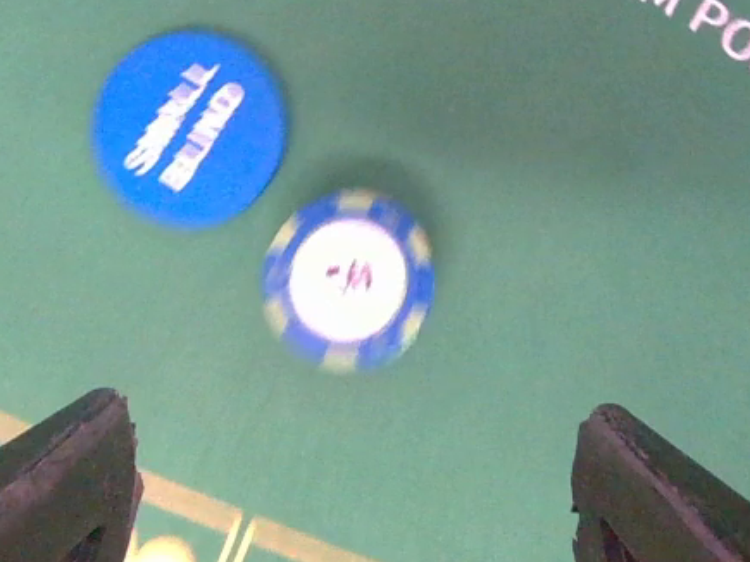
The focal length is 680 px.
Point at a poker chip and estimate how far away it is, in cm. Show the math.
Pixel: (349, 281)
Edge pixels: (309, 359), (389, 198)
Size in the image = √((389 − 309)² + (359 − 198)²) = 180 px
Real size ≈ 4.2 cm
Depth = focal length × real size ÷ size in the image = 680 × 4.2 ÷ 180 = 15.9 cm
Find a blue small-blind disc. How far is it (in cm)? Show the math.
Pixel: (188, 123)
Edge pixels: (147, 214), (234, 40)
Size in the image = √((234 − 147)² + (214 − 40)²) = 195 px
Real size ≈ 4.8 cm
Depth = focal length × real size ÷ size in the image = 680 × 4.8 ÷ 195 = 16.7 cm
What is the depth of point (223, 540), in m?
0.166
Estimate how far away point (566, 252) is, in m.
0.169
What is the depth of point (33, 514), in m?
0.066
